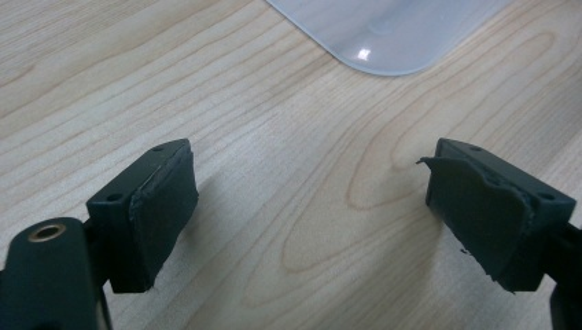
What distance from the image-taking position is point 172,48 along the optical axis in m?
0.13

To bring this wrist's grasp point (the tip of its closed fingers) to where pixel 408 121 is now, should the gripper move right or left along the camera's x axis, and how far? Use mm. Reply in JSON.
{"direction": "right", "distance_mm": 36}

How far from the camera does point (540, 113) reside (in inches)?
4.65

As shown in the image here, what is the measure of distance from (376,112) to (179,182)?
7.8 centimetres

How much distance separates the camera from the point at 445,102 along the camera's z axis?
119 mm

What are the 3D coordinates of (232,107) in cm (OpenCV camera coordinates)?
(-2.3, -2.3, 11.7)

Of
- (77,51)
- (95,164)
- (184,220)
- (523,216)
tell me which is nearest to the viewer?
(523,216)

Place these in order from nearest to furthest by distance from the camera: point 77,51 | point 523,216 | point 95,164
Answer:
point 523,216
point 95,164
point 77,51

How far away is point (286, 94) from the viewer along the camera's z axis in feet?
0.39

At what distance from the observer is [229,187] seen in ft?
0.34

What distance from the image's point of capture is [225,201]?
4.02 inches

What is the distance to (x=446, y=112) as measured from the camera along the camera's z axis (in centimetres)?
11.8

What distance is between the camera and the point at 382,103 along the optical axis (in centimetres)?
11.8

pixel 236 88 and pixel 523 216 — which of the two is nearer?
pixel 523 216

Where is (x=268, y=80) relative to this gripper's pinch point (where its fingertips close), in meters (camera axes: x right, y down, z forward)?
(-0.019, -0.037, 0.011)

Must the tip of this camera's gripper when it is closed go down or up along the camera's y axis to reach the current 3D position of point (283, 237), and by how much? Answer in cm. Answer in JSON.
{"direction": "down", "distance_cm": 2.1}

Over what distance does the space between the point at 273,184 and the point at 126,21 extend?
10.5 cm

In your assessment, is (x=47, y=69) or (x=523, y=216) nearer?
(x=523, y=216)

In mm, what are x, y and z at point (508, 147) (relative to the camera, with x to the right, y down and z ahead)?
(82, -7, 112)

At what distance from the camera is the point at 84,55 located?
0.418ft

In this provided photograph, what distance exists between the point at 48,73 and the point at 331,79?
0.12 m

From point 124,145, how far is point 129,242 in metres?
0.06

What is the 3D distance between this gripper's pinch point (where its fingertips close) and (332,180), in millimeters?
9

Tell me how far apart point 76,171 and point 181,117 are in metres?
0.04

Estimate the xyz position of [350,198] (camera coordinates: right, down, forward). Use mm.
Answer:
(20, 11, 103)

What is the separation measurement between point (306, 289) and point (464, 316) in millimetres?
48
